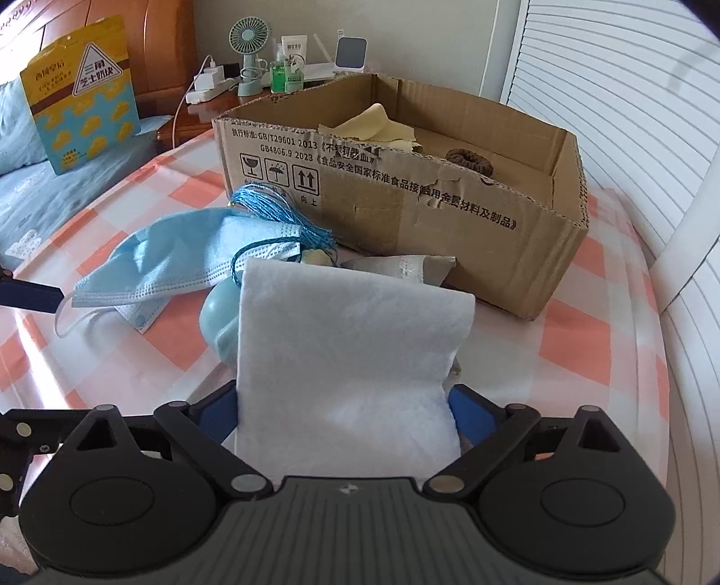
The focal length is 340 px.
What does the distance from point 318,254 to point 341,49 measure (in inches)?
25.62

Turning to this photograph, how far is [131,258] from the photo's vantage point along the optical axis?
185 millimetres

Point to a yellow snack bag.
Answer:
(81, 90)

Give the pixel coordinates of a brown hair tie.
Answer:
(470, 159)

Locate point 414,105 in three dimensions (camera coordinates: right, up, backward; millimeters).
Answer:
(77, 244, -346)

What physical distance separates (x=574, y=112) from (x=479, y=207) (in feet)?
1.742

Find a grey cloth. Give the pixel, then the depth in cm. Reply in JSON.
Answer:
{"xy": [405, 267], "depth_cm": 16.6}

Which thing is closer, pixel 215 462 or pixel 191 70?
pixel 215 462

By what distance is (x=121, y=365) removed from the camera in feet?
0.526

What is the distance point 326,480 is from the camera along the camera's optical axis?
0.063 metres

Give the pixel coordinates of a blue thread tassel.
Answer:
(274,211)

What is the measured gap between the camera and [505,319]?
19.1cm

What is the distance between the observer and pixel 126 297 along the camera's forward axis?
177mm

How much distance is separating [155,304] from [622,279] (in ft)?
1.197

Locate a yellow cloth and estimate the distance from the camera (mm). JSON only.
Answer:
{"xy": [373, 131], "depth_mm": 303}

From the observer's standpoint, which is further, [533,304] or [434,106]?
[434,106]

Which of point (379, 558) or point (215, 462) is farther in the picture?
point (215, 462)

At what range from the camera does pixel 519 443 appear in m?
0.074

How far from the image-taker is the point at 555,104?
0.488 meters

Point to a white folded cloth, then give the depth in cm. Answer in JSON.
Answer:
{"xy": [351, 355], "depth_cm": 13.8}

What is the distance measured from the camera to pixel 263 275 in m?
0.123

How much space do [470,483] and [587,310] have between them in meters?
0.203

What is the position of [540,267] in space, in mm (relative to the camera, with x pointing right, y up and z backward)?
(100, 22, -156)
